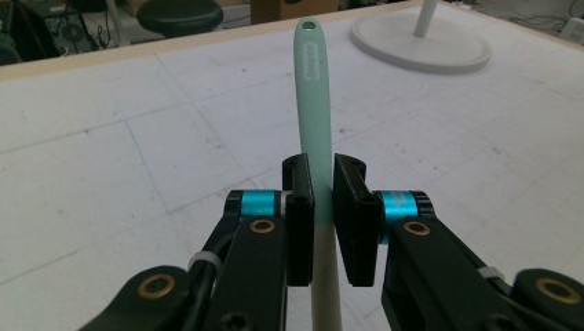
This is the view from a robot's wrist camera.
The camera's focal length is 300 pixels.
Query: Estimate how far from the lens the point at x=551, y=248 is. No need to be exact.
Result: approx. 8 inches
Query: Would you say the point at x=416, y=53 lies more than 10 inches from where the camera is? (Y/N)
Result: Y
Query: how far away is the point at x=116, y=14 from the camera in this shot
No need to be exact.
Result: approx. 63 inches
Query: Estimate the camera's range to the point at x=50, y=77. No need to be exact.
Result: approx. 13 inches
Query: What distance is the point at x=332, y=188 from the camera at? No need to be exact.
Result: approx. 4 inches
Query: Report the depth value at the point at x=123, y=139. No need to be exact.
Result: approx. 10 inches
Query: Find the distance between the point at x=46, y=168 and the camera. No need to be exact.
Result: approx. 9 inches
